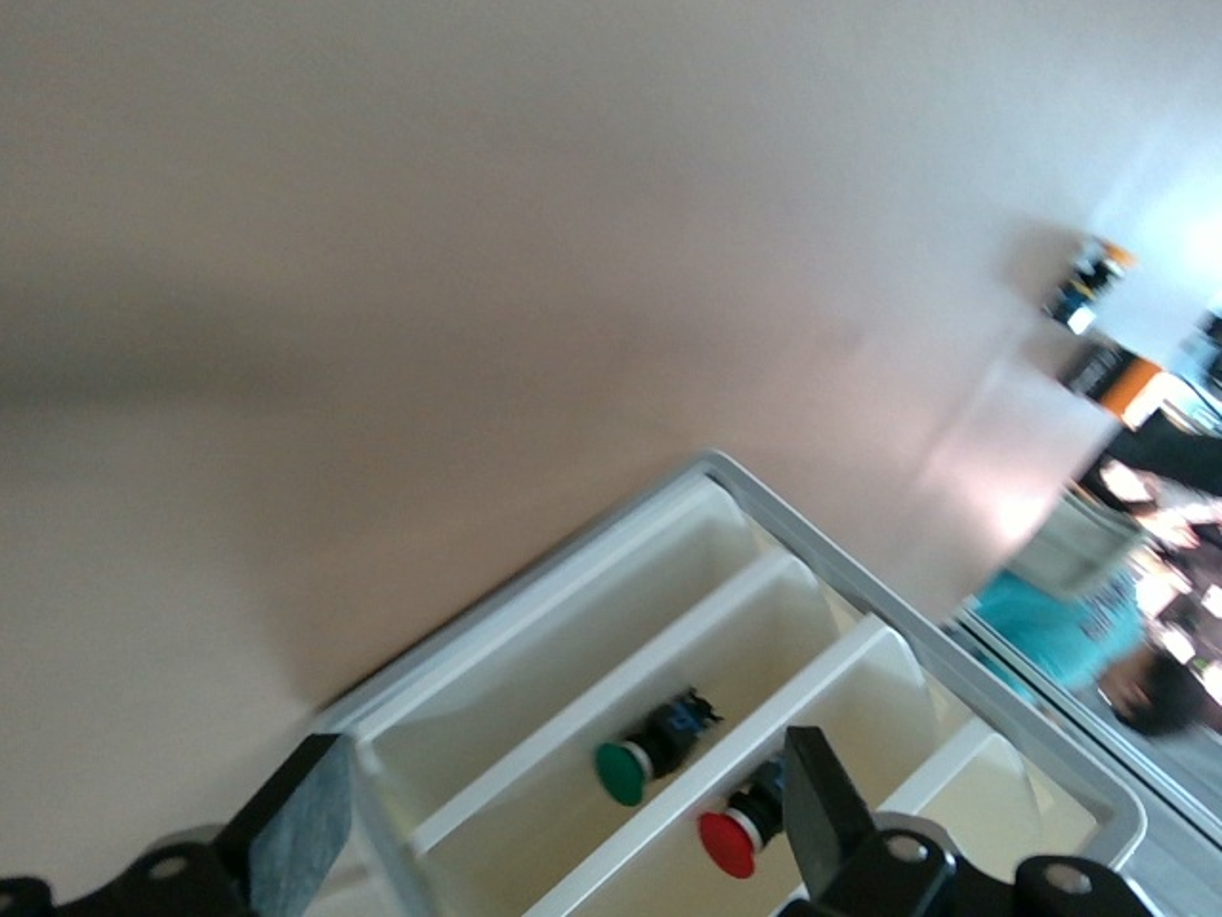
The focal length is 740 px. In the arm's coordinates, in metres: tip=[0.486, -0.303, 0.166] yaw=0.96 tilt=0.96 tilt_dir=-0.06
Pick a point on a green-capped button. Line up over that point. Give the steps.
Green-capped button: pixel (627, 772)
Going straight down, the gripper lands at: (285, 343)
Error right in the image ≈ 0.061 m
Error up in the image ≈ -0.274 m
Image right, in the arm's axes = (cos(yaw), sin(yaw)) = (cos(0.96), sin(0.96)) = (0.574, 0.819)
Image up, in the arm's axes = (-sin(yaw), cos(yaw)) = (-0.819, 0.574)
Move = error right · image right + error up · image up = 0.061 · (0.574, 0.819) + (-0.274) · (-0.819, 0.574) = (0.259, -0.107) m
Goal = tip + move = (0.486, -0.303) + (0.259, -0.107) = (0.745, -0.410) m
Distance to move = √(0.259² + (-0.107)²) = 0.280 m
Lined up already (within 0.02 m)? 0.280 ≥ 0.02, so no
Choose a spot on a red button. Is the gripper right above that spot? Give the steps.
Red button: pixel (734, 839)
Going straight down, the gripper lands at: (285, 343)
Error right in the image ≈ 0.082 m
Error up in the image ≈ -0.259 m
Image right, in the arm's axes = (cos(yaw), sin(yaw)) = (cos(0.96), sin(0.96)) = (0.574, 0.819)
Image up, in the arm's axes = (-sin(yaw), cos(yaw)) = (-0.819, 0.574)
Move = error right · image right + error up · image up = 0.082 · (0.574, 0.819) + (-0.259) · (-0.819, 0.574) = (0.259, -0.082) m
Goal = tip + move = (0.486, -0.303) + (0.259, -0.082) = (0.745, -0.385) m
Distance to move = √(0.259² + (-0.082)²) = 0.272 m
Lined up (within 0.02 m)? 0.272 ≥ 0.02, so no
